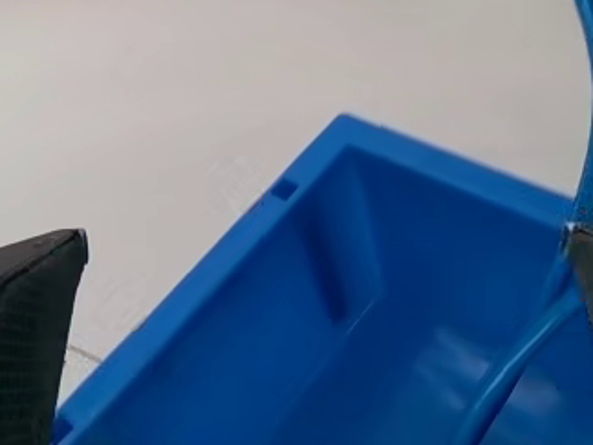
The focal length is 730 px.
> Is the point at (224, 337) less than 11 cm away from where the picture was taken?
No
